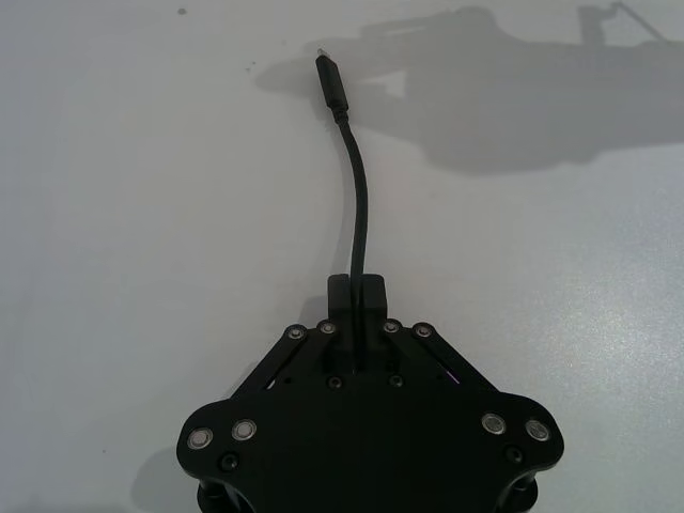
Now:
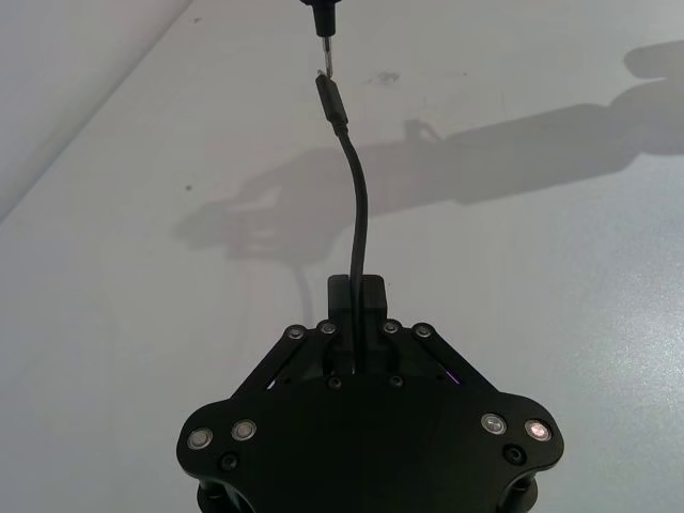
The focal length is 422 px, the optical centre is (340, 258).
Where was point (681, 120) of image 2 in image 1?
out of view
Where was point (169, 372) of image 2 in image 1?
[139, 234]
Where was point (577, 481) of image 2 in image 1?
[626, 473]
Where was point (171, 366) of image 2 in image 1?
[143, 226]
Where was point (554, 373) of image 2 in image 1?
[623, 343]
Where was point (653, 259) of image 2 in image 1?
out of view
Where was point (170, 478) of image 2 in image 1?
[121, 363]
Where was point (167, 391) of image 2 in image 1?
[133, 257]
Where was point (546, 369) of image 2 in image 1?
[616, 336]
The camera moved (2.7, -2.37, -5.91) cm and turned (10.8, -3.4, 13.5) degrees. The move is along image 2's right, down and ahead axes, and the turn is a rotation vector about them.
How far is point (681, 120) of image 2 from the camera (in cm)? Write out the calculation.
Same point in image 1: out of view, so can't triangulate
Estimated depth ≈ 31.5 cm
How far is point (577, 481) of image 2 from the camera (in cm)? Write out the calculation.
Same point in image 1: (626, 473)
Lens distortion: small
Without the rotation = (626, 473) rotated by (-10.8, 3.4, -13.5) degrees = (760, 506)
Shift in x = 760 − 577 = 183 px
Pixels from centre = 760 − 340 = 420 px
Depth = (focal length × move right − pixels from centre × move ahead) / shift = (422 × 2.7 − 420 × (-5.91)) / 183 = (1139.4 − (-2482.2)) / 183 = 3621.6 / 183 = 19.8 cm
